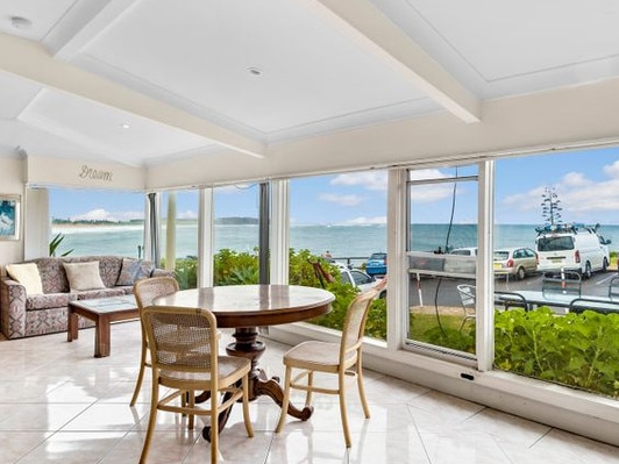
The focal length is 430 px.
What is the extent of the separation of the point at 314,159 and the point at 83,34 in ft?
7.37

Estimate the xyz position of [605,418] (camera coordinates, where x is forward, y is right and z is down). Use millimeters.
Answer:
(2662, 1867, 1173)

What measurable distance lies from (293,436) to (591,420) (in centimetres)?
193

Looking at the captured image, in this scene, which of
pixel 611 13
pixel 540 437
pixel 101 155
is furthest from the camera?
pixel 101 155

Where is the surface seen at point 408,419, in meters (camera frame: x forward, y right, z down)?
(3.06, 0.71, 1.32)

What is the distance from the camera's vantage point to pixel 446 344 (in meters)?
3.69

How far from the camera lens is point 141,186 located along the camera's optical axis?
7239mm

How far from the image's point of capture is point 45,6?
2.88 metres

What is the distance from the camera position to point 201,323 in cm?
241

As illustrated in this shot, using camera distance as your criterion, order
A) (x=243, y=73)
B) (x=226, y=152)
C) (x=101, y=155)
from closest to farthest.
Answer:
1. (x=243, y=73)
2. (x=226, y=152)
3. (x=101, y=155)

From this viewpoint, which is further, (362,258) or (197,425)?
(362,258)

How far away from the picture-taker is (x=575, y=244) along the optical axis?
3.00 metres

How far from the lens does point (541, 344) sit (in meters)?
3.15

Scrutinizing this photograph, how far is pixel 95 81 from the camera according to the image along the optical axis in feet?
12.2

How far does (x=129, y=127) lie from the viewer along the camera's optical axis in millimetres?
5452

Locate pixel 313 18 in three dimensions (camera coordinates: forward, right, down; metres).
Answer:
(2.57, 0.03, -1.27)

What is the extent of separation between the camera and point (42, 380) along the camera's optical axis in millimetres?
3868

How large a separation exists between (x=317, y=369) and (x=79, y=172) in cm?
536

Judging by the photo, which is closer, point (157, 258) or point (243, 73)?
point (243, 73)

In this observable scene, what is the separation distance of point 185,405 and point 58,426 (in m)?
0.81

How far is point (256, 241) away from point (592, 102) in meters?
3.99

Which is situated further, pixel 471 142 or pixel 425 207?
pixel 425 207

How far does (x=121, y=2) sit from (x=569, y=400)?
3.81 m
